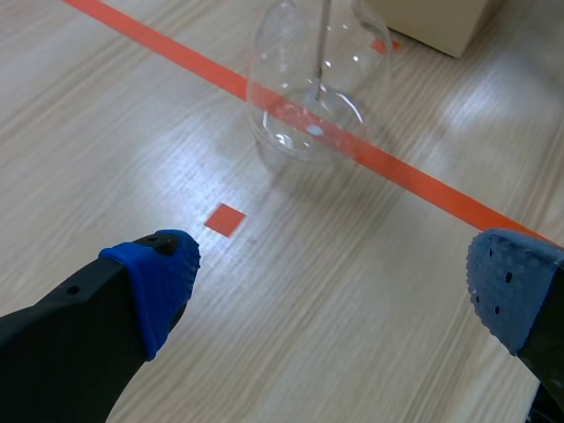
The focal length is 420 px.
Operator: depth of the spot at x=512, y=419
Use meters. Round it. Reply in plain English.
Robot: The spot at x=512, y=419 appears at a camera distance of 0.21 m.
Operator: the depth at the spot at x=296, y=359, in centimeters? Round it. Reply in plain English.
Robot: Looking through the camera, the spot at x=296, y=359 is about 23 cm away.
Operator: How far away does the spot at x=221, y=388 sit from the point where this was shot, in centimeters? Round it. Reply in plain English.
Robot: The z-distance from the camera to the spot at x=221, y=388 is 22 cm.
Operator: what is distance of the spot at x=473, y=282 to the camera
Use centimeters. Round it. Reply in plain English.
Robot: The distance between the lens and the spot at x=473, y=282 is 11 cm.
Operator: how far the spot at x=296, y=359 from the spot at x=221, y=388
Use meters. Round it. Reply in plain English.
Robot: In the real scene, the spot at x=296, y=359 and the spot at x=221, y=388 are separated by 0.04 m, point to point.
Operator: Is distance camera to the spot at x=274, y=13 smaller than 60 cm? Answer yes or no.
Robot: Yes.
